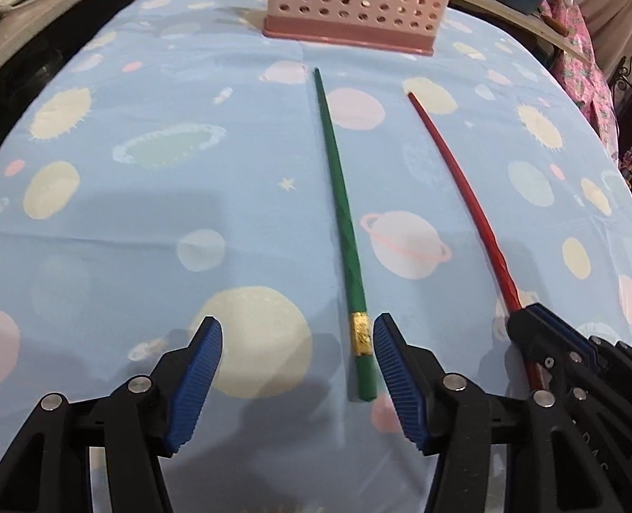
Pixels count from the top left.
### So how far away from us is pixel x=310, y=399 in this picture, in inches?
5.1 in.

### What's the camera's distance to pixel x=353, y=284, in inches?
6.1 in.

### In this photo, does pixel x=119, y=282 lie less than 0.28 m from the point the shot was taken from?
Yes.

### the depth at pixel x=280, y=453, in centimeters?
11.7 cm.

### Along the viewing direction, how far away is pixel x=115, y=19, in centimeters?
27.8 cm.

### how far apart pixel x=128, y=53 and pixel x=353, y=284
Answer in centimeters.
30.4 cm.

